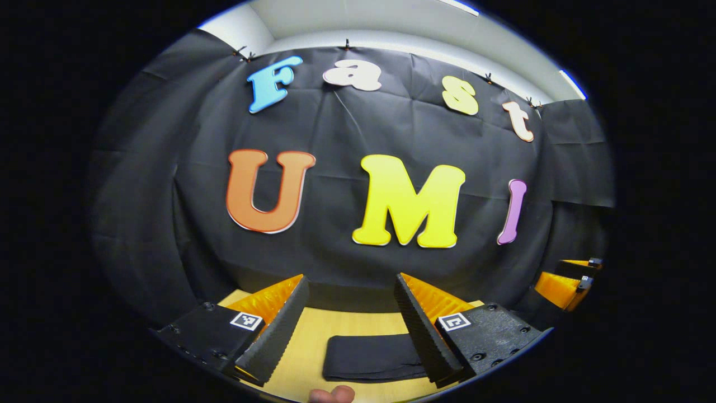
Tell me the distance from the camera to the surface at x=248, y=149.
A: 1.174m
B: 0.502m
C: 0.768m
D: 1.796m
B
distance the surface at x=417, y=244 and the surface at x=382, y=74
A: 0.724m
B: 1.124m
A
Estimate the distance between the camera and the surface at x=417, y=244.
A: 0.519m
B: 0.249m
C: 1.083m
A
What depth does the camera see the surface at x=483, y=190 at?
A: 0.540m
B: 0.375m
A
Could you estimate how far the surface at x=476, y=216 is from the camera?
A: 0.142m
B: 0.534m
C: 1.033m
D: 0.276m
B
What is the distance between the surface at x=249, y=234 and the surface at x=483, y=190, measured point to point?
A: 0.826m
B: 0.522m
A
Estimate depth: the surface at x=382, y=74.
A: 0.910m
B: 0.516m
B
